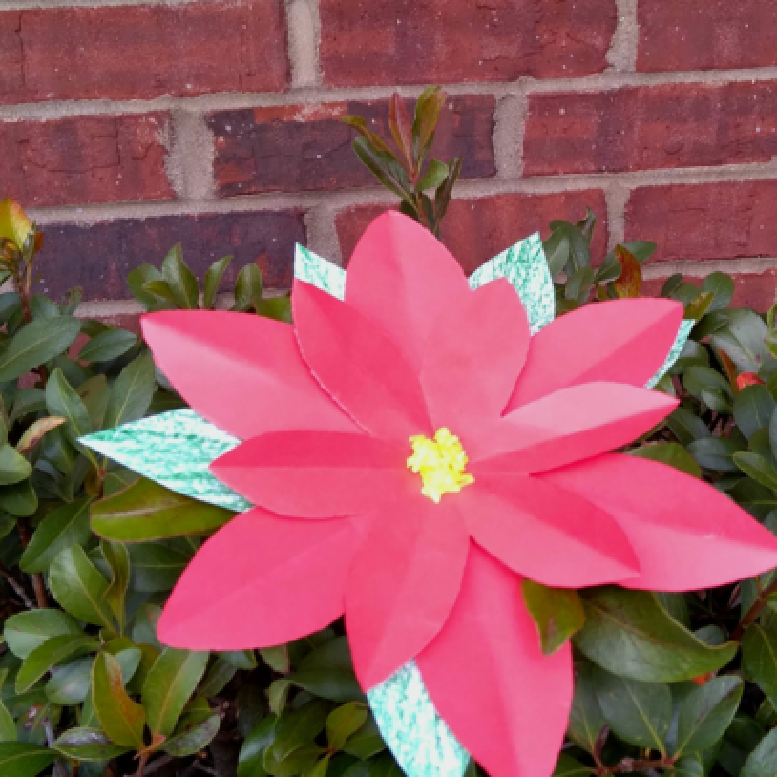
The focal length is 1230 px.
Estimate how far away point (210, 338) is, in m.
0.491
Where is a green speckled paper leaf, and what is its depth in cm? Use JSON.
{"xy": [172, 455], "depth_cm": 48.8}
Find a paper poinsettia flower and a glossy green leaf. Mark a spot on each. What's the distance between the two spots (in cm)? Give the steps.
Paper poinsettia flower: at (438, 489), depth ~ 48.8 cm
Glossy green leaf: at (644, 638), depth ~ 45.6 cm
Gap in the image plane ~ 9.4 cm
Depth gap = 48.8 - 45.6 = 3.2 cm
Straight-line distance = sqrt(gap in the image plane**2 + depth gap**2) = sqrt(9.4**2 + 3.2**2) = 9.9 cm
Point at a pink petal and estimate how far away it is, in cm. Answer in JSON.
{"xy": [501, 680], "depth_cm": 45.0}
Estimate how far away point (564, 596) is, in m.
0.455
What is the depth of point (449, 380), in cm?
50.6
